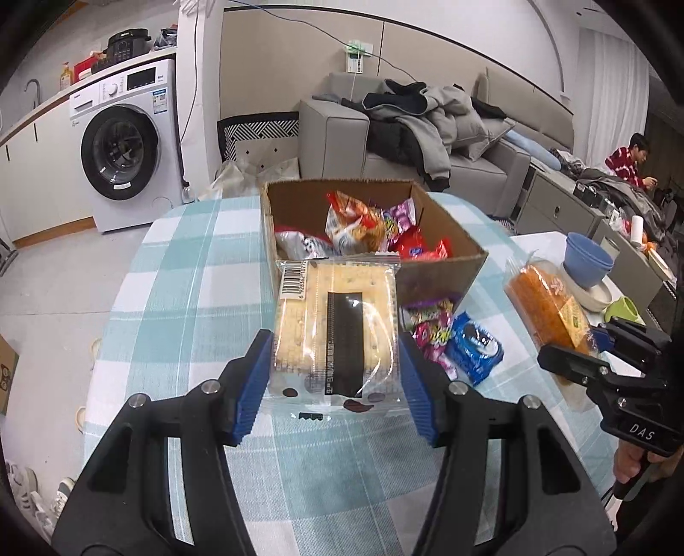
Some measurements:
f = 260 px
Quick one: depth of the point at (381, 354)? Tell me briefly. 12.5 cm or so.
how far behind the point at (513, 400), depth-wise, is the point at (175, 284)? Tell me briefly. Something like 8.8 cm.
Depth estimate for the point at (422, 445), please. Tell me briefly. Around 19.2 cm.
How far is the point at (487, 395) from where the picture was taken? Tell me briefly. Close to 22.9 cm.
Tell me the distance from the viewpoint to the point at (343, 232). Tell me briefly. I'd say 26.2 cm.
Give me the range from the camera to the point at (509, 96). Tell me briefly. Roughly 168.6 cm.
